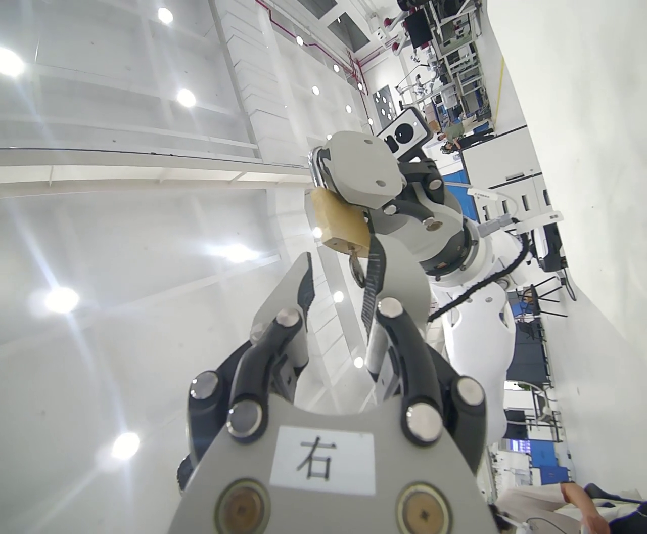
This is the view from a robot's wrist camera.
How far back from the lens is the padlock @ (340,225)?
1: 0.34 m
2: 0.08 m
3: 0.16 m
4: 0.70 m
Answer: 3: 0.16 m
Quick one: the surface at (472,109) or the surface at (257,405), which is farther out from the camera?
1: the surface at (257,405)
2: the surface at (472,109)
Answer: 2: the surface at (472,109)
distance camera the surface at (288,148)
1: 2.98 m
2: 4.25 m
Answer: 2: 4.25 m
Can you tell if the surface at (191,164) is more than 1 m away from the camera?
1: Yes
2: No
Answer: 1: Yes
